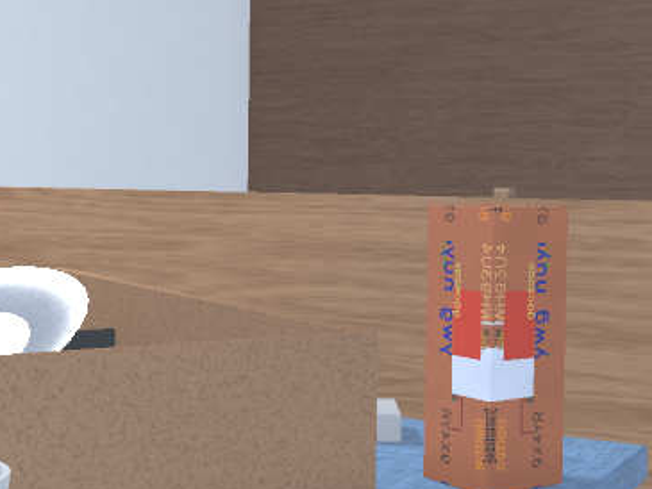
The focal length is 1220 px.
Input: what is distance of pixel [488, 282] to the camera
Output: 838mm
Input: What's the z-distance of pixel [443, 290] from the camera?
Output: 877mm
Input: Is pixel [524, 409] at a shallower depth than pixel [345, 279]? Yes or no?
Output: yes
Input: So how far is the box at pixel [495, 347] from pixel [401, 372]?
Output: 396mm
